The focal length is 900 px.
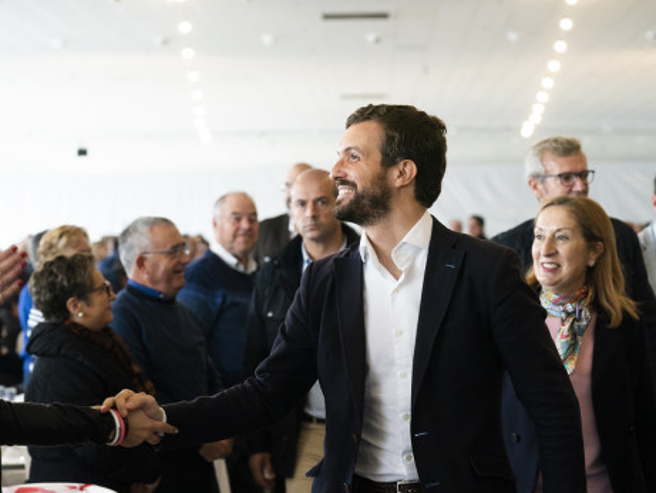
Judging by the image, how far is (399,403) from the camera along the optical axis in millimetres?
2139

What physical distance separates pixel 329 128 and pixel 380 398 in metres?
17.8

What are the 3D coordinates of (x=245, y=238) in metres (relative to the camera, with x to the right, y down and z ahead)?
(-0.48, -0.05, 5.26)

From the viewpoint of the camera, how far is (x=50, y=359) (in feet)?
10.8

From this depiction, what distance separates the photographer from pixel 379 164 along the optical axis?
2.28 meters

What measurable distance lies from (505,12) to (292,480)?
7865 mm

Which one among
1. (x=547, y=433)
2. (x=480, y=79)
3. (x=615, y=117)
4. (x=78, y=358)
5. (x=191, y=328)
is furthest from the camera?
(x=615, y=117)

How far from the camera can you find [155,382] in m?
3.80

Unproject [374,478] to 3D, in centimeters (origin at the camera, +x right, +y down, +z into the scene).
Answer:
(11, 56, 218)

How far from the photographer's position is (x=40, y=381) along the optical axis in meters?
3.27

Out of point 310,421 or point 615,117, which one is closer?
point 310,421

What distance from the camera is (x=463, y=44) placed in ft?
39.5

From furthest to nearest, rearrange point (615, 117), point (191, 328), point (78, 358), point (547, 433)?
point (615, 117) > point (191, 328) > point (78, 358) > point (547, 433)

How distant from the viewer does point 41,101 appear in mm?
16117

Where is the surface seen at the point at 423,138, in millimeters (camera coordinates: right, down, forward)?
(245, -276, 2291)

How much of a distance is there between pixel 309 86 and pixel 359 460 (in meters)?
13.1

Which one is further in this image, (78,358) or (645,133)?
(645,133)

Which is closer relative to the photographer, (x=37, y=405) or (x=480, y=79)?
(x=37, y=405)

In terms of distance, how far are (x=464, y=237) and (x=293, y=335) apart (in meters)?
0.53

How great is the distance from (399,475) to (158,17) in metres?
9.30

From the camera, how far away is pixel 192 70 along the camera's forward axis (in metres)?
13.5

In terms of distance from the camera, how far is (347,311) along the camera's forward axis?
222 cm

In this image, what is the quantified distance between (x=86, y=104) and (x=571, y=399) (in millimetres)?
15581
